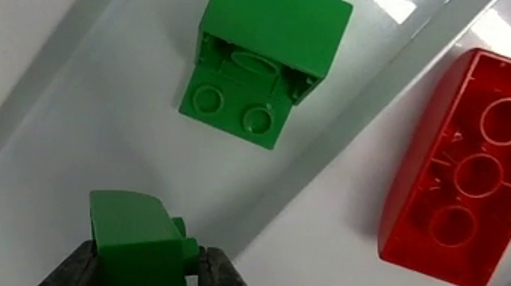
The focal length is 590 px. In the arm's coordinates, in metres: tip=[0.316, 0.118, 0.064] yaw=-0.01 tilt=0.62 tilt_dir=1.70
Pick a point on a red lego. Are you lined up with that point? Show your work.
Red lego: at (496, 120)
Going straight down, the gripper lands at: (153, 258)
Error right in the picture ≈ 0.091 m
Error up in the picture ≈ 0.032 m
Picture right, in the arm's axes = (cos(yaw), sin(yaw)) = (cos(-0.01), sin(-0.01)) = (1.000, -0.010)
Picture up, in the arm's axes = (-sin(yaw), cos(yaw)) = (0.010, 1.000)
Move = error right · picture right + error up · picture up = 0.091 · (1.000, -0.010) + 0.032 · (0.010, 1.000) = (0.091, 0.031) m
Target = tip + move = (0.316, 0.118) + (0.091, 0.031) = (0.407, 0.149) m
Distance to move = √(0.091² + 0.031²) = 0.096 m
Lined up (within 0.02 m)? 0.096 ≥ 0.02, so no
